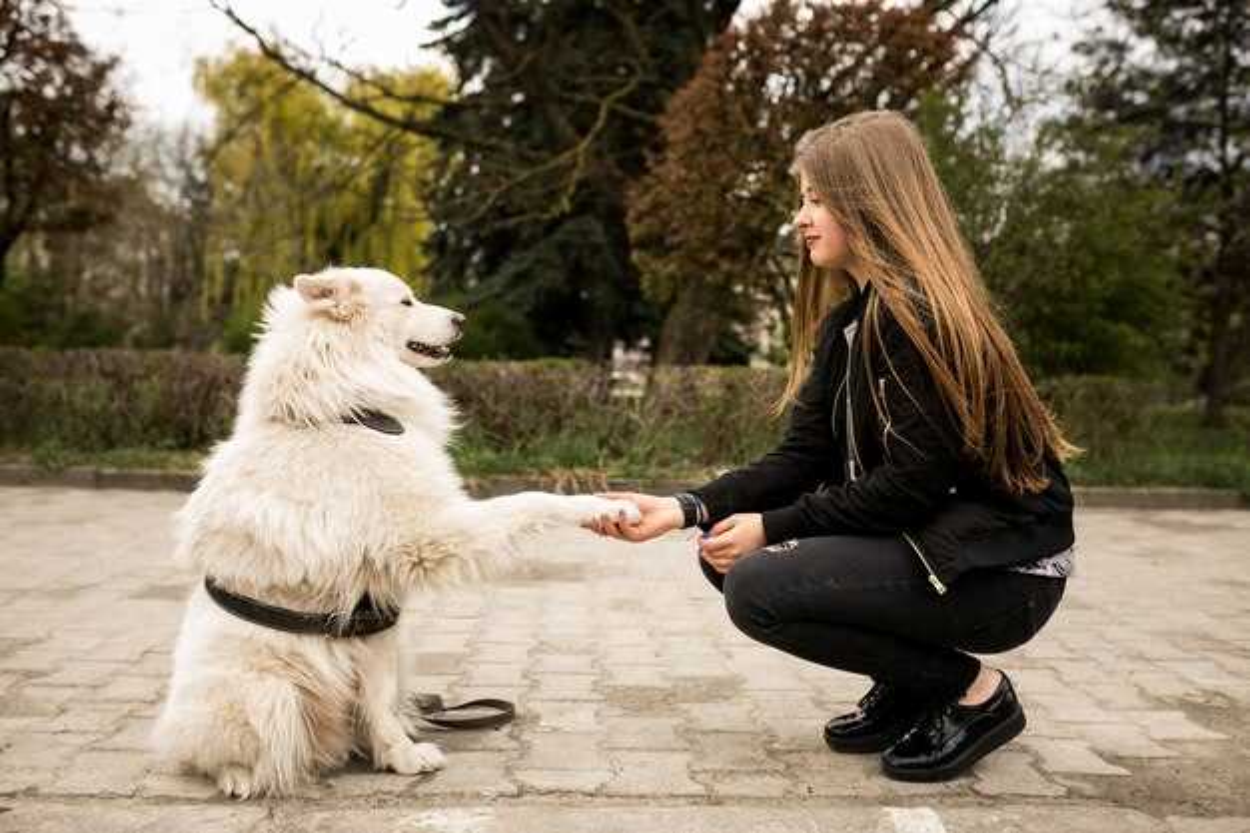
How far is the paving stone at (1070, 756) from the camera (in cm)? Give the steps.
Opposite edges: (1023, 743), (1130, 773)
Physical size ≈ 35.5 cm
Size in pixels = √((1130 − 1023)² + (773 − 743)²) = 111 px
Focal length ≈ 1110 px
Distance = focal length × physical size ÷ size in pixels = 1110 × 35.5 ÷ 111 = 355.0 cm
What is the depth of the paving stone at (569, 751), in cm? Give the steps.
Opposite edges: (525, 753), (603, 753)
Physical size ≈ 24.9 cm
Size in pixels = 603 − 525 = 78 px
Distance = focal length × physical size ÷ size in pixels = 1110 × 24.9 ÷ 78 = 354.3 cm
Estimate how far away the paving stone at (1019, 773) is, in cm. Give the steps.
Opposite edges: (972, 788), (1066, 789)
Physical size ≈ 28.4 cm
Size in pixels = √((1066 − 972)² + (789 − 788)²) = 94 px
Distance = focal length × physical size ÷ size in pixels = 1110 × 28.4 ÷ 94 = 335.4 cm
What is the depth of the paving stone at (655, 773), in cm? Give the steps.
Opposite edges: (605, 788), (704, 790)
Physical size ≈ 29.8 cm
Size in pixels = √((704 − 605)² + (790 − 788)²) = 99 px
Distance = focal length × physical size ÷ size in pixels = 1110 × 29.8 ÷ 99 = 334.1 cm
